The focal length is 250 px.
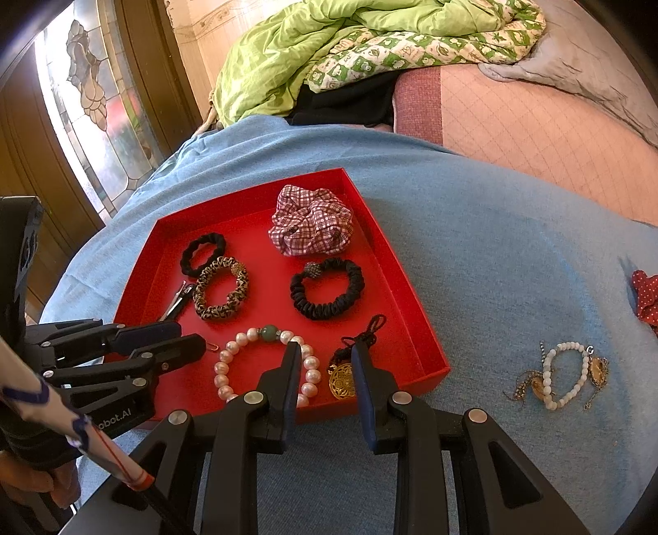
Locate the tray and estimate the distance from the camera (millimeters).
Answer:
[427,350], 133 millimeters

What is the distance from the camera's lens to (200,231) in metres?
0.276

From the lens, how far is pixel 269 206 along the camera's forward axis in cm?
27.8

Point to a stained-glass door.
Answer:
(90,103)

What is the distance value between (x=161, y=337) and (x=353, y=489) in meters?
0.161

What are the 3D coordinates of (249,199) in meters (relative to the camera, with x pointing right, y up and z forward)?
(-0.085, 0.096, 0.269)

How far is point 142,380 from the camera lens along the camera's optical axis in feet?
0.287

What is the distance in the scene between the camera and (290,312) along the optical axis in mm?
185

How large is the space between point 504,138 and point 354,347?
0.459 meters

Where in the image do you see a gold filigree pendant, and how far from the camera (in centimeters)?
(343, 380), 14.0 centimeters

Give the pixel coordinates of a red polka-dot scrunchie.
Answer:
(646, 294)

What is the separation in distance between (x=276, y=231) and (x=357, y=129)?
31.3 centimetres

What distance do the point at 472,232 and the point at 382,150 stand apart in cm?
23.2

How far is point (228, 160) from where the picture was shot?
0.394 meters

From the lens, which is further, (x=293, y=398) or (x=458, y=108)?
(x=458, y=108)

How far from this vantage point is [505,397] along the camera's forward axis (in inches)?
4.61

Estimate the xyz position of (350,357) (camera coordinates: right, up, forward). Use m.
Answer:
(0.016, -0.045, 0.151)

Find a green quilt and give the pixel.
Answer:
(329, 54)

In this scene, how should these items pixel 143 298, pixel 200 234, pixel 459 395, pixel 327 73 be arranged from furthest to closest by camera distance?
pixel 327 73 → pixel 200 234 → pixel 143 298 → pixel 459 395

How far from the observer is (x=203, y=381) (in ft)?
0.509

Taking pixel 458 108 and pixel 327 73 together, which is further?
pixel 327 73

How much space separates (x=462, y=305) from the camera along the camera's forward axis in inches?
6.61
